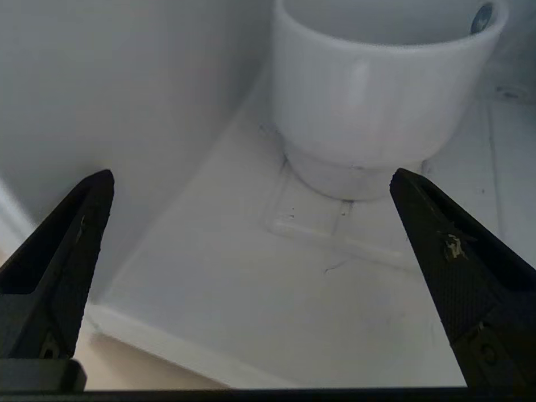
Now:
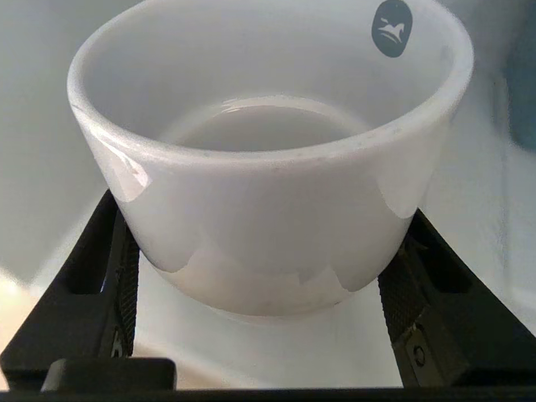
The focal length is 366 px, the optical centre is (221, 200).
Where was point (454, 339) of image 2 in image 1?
on the gripper
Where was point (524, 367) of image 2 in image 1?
on the gripper
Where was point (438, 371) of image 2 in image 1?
on the gripper
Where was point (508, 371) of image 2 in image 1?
on the gripper
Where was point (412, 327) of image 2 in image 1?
on the gripper
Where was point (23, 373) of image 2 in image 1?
on the gripper
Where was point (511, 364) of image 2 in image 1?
on the gripper
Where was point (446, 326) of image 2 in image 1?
on the gripper
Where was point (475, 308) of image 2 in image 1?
on the gripper
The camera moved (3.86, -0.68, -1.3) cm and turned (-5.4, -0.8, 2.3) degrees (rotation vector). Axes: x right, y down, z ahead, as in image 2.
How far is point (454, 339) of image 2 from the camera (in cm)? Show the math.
In image 1: it moves with the camera, so can't triangulate
Depth by eye ≈ 6.7 cm
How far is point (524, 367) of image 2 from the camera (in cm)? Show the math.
In image 1: it moves with the camera, so can't triangulate
Depth by eye ≈ 6.2 cm
